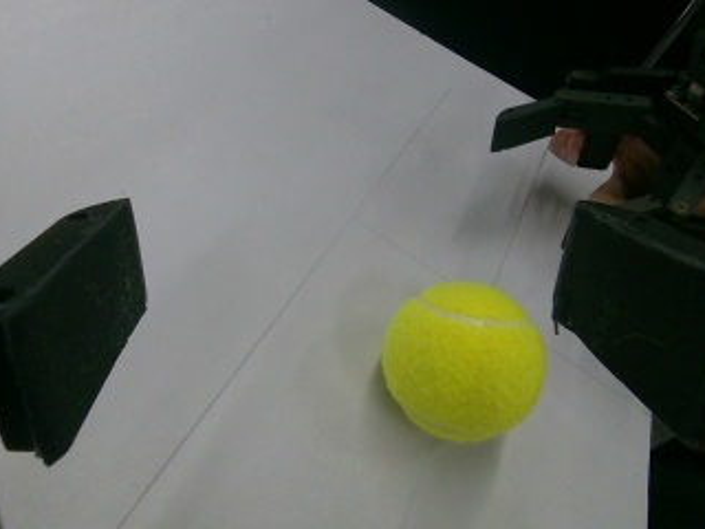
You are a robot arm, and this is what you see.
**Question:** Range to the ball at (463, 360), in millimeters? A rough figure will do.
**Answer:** about 180 millimetres

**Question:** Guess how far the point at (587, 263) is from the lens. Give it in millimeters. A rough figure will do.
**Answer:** about 87 millimetres

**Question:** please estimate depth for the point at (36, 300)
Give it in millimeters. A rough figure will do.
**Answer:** about 61 millimetres

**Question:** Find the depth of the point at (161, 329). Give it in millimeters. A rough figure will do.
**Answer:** about 203 millimetres

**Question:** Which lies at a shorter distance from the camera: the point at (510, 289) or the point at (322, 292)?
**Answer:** the point at (322, 292)

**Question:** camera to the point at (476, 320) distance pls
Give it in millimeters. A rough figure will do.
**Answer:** about 187 millimetres

